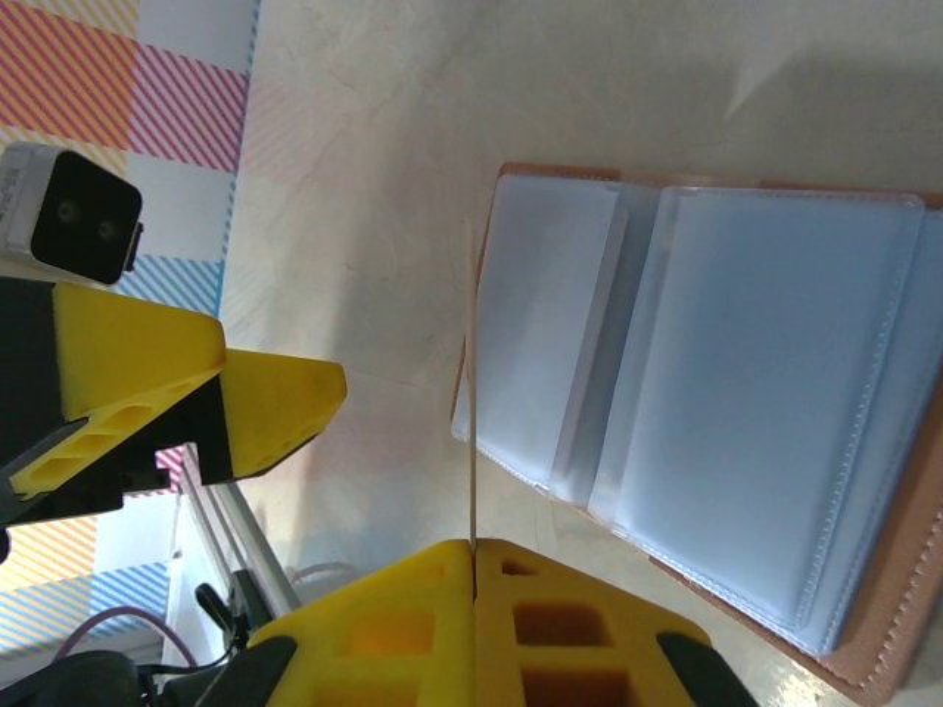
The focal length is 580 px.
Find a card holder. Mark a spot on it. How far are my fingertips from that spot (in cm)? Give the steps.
Where the fingertips would meet: pixel (474, 573), depth ≈ 9.3 cm
Card holder: pixel (758, 376), depth ≈ 13.3 cm
Forward = object depth - fingertip depth = 13.3 - 9.3 = 4.0 cm
Right of the fingertips ≈ 6.6 cm
Down from the fingertips ≈ -3.0 cm
Straight-line distance = sqrt(forward^2 + right^2 + down^2) = sqrt(4.0^2 + 6.6^2 + (-3.0)^2) = 8.3 cm
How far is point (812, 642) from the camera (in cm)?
12.6
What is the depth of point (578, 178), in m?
0.18
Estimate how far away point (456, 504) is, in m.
0.24
